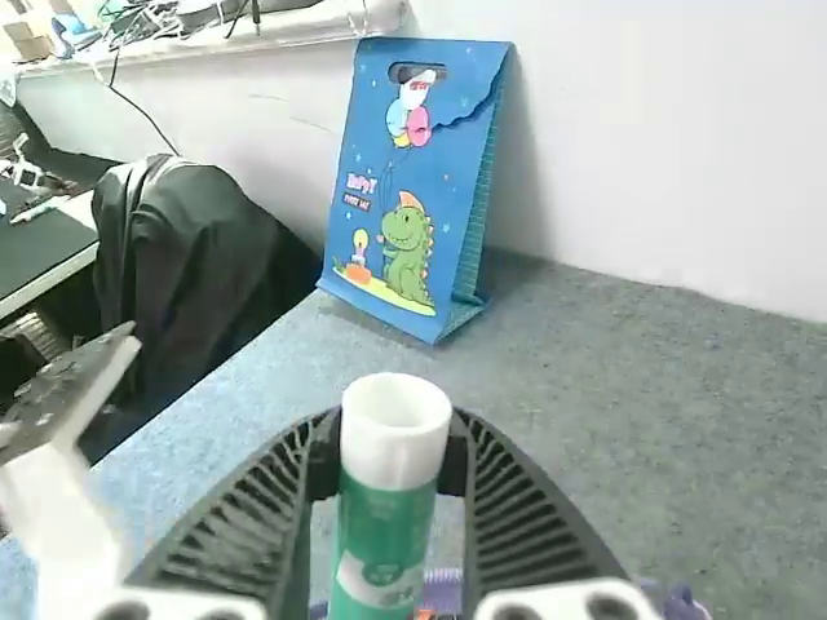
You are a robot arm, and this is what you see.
the blue gift bag end-to-end length - 27 centimeters
distance between the dark chair at (167, 257) and the blue gift bag at (421, 181) - 40 centimeters
